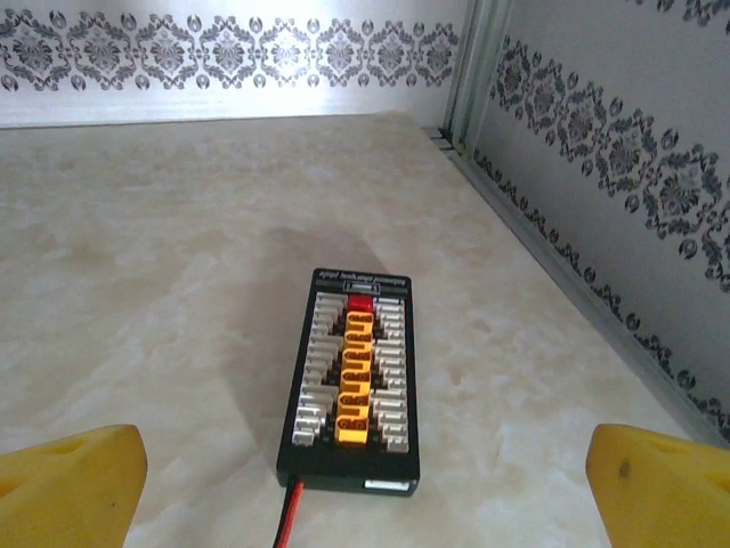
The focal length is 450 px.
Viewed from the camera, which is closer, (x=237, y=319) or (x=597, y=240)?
(x=237, y=319)

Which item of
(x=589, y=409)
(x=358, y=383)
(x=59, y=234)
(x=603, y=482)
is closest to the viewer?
(x=603, y=482)

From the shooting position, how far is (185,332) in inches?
11.00

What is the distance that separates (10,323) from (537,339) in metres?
0.335

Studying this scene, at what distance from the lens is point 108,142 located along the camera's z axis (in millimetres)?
445

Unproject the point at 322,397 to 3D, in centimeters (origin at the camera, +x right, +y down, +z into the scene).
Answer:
(-2.2, 6.2, 23.4)

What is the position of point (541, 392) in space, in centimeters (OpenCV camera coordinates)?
(10.7, 6.9, 27.0)

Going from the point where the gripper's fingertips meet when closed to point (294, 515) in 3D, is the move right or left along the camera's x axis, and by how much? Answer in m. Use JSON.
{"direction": "left", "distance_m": 0.033}

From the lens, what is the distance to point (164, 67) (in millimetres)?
459

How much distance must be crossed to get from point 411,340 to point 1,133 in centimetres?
46.0

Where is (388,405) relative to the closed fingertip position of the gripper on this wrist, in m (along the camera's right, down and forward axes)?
(0.011, 0.030, 0.139)

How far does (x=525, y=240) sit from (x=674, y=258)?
119 millimetres

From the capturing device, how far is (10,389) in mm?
240

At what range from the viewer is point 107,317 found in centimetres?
28.3

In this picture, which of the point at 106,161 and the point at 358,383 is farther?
the point at 106,161

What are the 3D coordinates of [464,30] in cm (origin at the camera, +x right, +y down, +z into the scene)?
(11.5, -28.6, 51.3)

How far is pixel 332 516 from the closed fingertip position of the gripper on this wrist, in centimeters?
13.8

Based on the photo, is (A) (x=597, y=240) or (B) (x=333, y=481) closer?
(B) (x=333, y=481)

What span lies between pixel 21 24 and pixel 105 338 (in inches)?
13.26

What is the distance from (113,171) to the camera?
40.6 centimetres

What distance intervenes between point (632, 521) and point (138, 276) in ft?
1.029

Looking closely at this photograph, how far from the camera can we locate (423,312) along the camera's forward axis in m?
0.311

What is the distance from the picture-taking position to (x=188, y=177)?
1.351 ft

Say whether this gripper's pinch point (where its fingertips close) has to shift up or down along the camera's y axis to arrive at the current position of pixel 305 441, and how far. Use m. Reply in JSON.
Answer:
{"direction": "down", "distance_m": 0.043}

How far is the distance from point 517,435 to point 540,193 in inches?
11.85

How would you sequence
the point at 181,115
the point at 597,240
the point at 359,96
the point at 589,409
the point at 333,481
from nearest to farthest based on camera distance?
the point at 333,481 → the point at 589,409 → the point at 597,240 → the point at 181,115 → the point at 359,96

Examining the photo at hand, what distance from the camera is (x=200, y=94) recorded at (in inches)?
19.05
